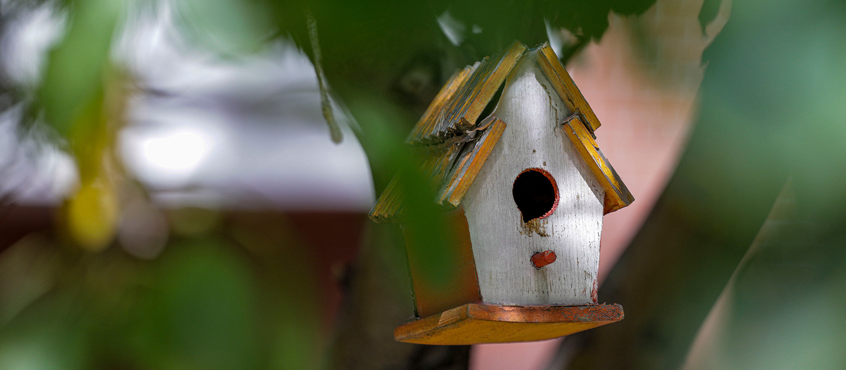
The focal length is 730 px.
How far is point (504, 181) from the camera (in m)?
0.492
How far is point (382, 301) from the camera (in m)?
0.644
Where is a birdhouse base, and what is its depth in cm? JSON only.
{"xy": [505, 323], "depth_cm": 46.9}
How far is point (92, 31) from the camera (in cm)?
28.7
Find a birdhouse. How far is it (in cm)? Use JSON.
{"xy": [512, 204], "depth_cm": 49.4}
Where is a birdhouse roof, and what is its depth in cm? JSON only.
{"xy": [481, 130], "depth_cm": 48.1}
